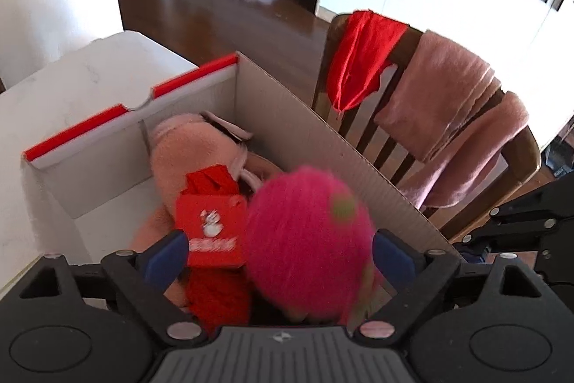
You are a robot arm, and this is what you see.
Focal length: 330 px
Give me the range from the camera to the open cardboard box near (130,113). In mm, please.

It's about 240 millimeters away.

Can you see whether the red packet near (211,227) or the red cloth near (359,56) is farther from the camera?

The red cloth is further away.

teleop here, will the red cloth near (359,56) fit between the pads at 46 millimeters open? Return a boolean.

False

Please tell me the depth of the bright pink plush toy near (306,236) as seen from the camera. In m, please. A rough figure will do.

Somewhere near 0.15 meters.

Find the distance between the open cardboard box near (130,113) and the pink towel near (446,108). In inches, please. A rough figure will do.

Straight line: 19 inches.

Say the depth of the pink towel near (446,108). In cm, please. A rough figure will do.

52 centimeters.

